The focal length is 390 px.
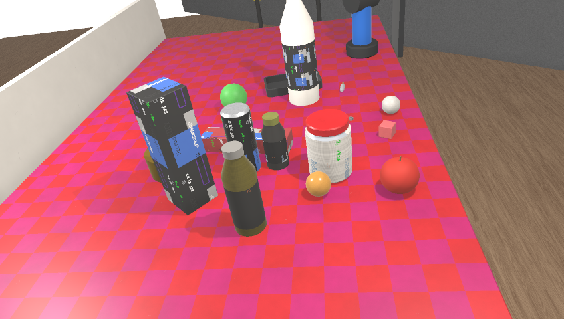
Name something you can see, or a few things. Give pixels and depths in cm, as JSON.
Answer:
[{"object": "can", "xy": [241, 129], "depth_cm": 68.8}, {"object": "box", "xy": [174, 142], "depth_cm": 60.7}, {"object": "ball", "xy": [318, 183], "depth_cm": 64.5}]

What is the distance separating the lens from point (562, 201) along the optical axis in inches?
64.03

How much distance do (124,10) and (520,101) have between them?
7.182ft

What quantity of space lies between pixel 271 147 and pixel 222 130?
160mm

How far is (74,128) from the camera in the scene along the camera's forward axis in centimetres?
101.6

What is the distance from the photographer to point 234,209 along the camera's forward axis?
589 mm

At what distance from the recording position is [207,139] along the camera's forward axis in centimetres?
81.9

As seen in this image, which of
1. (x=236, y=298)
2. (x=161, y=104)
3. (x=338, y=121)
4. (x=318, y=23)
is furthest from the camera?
(x=318, y=23)

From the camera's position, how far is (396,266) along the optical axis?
53.2 centimetres

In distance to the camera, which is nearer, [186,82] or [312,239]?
[312,239]

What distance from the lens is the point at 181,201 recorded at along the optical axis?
2.176 ft

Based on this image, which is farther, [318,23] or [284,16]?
[318,23]

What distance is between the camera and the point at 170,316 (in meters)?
0.516

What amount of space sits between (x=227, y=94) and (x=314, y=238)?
479 mm

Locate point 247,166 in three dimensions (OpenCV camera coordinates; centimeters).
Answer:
(-5.0, 1.0, 55.9)

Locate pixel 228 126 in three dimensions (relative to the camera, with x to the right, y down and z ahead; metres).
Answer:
(-0.094, -0.058, 0.686)

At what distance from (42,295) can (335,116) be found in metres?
0.525

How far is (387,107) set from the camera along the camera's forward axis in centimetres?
84.8
